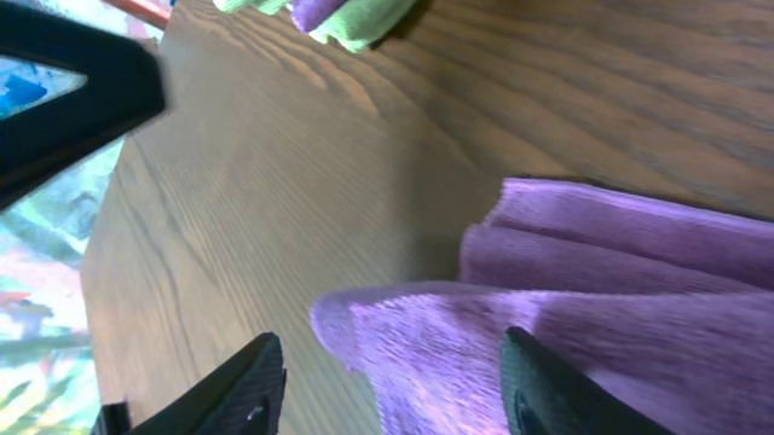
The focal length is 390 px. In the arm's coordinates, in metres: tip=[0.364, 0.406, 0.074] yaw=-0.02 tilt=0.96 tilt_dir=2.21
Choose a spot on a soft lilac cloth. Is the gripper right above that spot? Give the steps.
Soft lilac cloth: pixel (630, 276)
Going straight down, the gripper lands at: (479, 351)
Gap right in the image ≈ 0.043 m
Gap up in the image ≈ 0.024 m
Image right, in the arm's axes = (cos(yaw), sin(yaw)) = (cos(-0.02), sin(-0.02)) = (1.000, -0.020)
Image up, in the arm's axes = (-sin(yaw), cos(yaw)) = (0.020, 1.000)
Move = gap right × image right + gap up × image up = 0.043 × (1.000, -0.020) + 0.024 × (0.020, 1.000) = (0.043, 0.023) m
Target = tip + move = (0.364, 0.406) + (0.043, 0.023) = (0.407, 0.429) m
Distance to move = √(0.043² + 0.023²) = 0.049 m
Lined up (within 0.02 m)? 0.049 ≥ 0.02, so no
